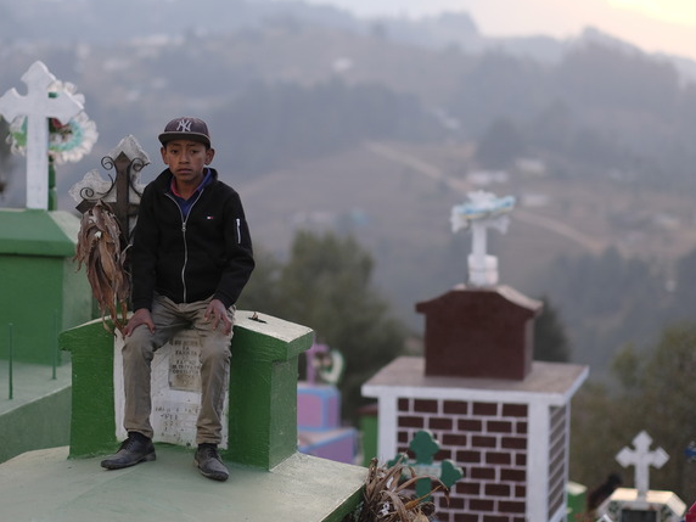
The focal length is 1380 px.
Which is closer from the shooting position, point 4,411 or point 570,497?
point 4,411

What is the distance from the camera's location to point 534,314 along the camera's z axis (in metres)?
13.1

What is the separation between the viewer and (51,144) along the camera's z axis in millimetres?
10960

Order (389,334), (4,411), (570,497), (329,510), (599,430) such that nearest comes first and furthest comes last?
(329,510), (4,411), (570,497), (599,430), (389,334)

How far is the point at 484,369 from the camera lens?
1298 cm

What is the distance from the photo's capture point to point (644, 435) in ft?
41.6

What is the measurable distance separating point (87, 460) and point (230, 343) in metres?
1.01

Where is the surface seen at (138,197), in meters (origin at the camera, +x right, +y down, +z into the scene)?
(-1.16, -0.35, 7.61)

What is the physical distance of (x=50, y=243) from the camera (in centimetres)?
1024

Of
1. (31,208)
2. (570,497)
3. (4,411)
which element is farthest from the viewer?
(570,497)

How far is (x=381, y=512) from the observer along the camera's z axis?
734 centimetres

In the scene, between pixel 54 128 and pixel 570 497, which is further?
pixel 570 497

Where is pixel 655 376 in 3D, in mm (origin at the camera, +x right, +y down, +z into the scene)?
(8795, 3310, 39730)

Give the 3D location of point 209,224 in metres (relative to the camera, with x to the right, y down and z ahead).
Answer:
(-0.71, -0.19, 7.13)

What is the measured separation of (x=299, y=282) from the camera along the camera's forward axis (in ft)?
185

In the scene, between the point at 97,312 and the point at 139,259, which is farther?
the point at 97,312

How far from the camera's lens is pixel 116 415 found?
7360 millimetres

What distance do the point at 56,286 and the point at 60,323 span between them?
0.28 metres

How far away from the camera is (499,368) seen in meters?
12.9

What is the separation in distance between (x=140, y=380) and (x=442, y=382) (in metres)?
6.10

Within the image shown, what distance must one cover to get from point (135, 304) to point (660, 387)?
33783 mm

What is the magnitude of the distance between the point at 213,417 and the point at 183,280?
74 centimetres

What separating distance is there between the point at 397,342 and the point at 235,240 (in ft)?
143
